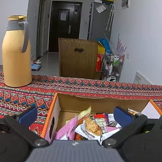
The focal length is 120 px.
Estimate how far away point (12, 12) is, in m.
2.138
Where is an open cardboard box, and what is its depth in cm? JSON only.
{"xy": [60, 99], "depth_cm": 36.3}
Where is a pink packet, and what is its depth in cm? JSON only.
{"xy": [67, 129], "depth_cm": 23.0}
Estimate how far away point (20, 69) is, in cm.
47.0
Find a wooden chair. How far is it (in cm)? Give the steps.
Location: (77, 57)
Opposite edges: (59, 57), (97, 59)
Size in the image = sqrt((97 - 59)**2 + (59 - 57)**2) = 38 px
Physical size ~ 37.4 cm
Depth = focal length * physical size / size in the image = 120 * 37.4 / 38 = 118.1 cm
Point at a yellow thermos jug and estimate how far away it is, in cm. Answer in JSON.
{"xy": [17, 52], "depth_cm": 43.4}
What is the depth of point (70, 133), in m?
0.209
